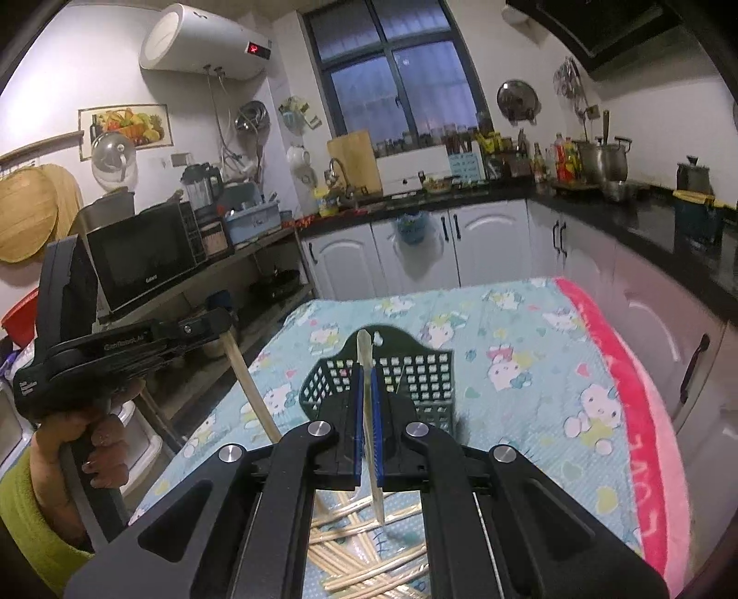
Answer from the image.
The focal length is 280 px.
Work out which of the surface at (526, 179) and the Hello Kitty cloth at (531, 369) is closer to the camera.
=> The Hello Kitty cloth at (531, 369)
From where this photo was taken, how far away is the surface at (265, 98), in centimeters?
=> ~146.4 cm
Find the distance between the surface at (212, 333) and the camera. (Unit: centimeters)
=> ~18.4 cm
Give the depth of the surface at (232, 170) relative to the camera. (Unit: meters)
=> ~1.502 m
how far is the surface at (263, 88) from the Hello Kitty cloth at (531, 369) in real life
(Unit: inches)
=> ~83.9 in
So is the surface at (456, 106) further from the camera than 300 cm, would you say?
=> No
